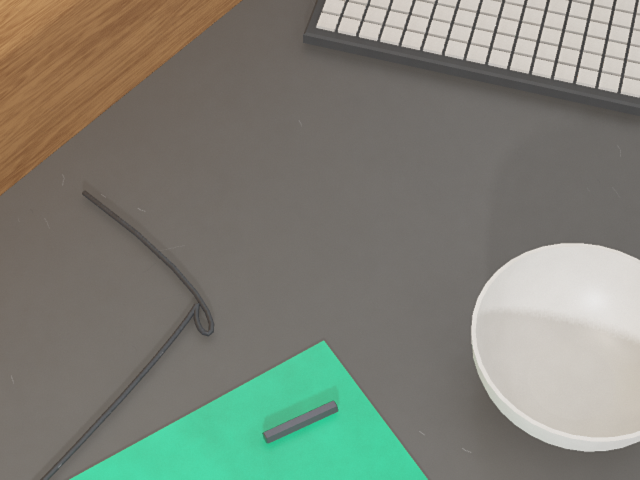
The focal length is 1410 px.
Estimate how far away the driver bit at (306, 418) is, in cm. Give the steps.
Real size ≈ 5.8 cm
Edge pixels: (264, 438), (336, 405)
Size in pixels = sqrt((336 - 264)^2 + (438 - 405)^2) = 79 px
Distance = focal length * real size / size in pixels = 1410 * 5.8 / 79 = 103.5 cm
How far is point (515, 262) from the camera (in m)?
1.02
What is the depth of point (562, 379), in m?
1.04
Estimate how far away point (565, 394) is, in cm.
103.1
